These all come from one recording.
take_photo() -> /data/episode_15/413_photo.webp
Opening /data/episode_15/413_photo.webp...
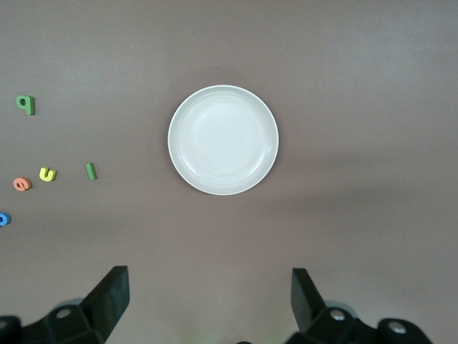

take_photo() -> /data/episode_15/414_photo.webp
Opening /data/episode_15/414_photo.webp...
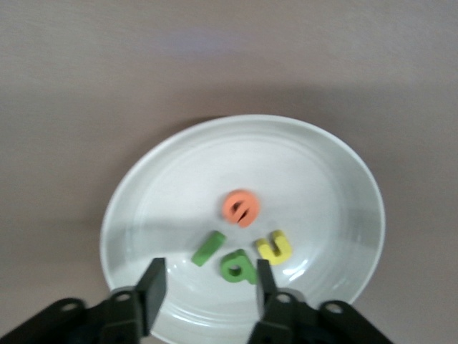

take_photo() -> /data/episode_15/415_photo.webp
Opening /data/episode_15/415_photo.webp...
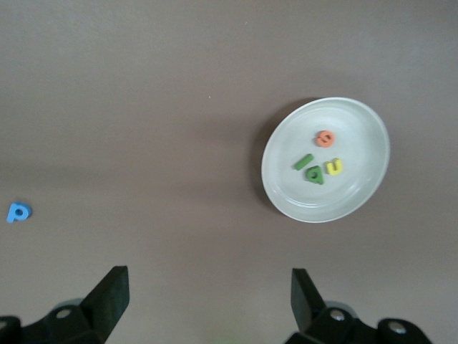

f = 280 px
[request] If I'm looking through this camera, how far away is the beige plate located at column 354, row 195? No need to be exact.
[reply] The camera is 45cm from the beige plate located at column 354, row 195.
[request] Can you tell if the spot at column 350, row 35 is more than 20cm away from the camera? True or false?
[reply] True
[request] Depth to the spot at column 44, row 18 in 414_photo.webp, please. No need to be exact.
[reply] Approximately 15cm.
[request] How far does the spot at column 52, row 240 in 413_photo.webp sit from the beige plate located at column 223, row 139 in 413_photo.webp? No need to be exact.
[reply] That's roughly 40cm.
